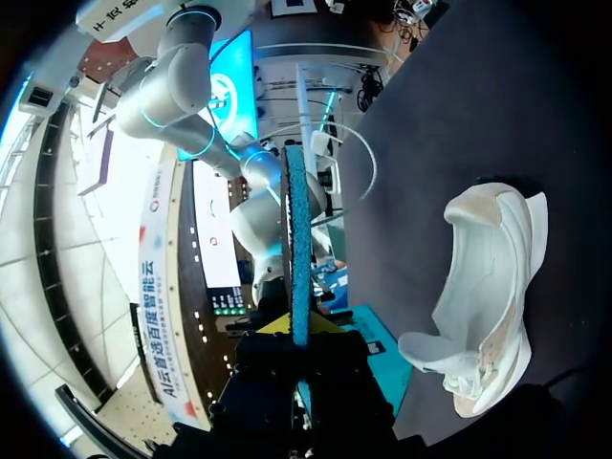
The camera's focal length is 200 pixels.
Measured from the camera, point (406, 311) is 0.41 metres away.
For point (387, 278) versus point (354, 87), closer to the camera is point (387, 278).
Between point (249, 98) and point (172, 261), the more distant from the lens is point (172, 261).
The real-world distance between point (249, 98) and point (144, 177) is approximately 6.80 metres.
Seen from the camera, point (144, 177) lies at a depth of 5.33 metres.
Along the camera's viewing axis, point (158, 204) is 6.00 metres out.
In the real scene, point (354, 87) and point (406, 311) are separated by 2.86 metres, point to point.
Measured point to point, point (158, 204) and point (172, 261) are 2.20 metres apart.
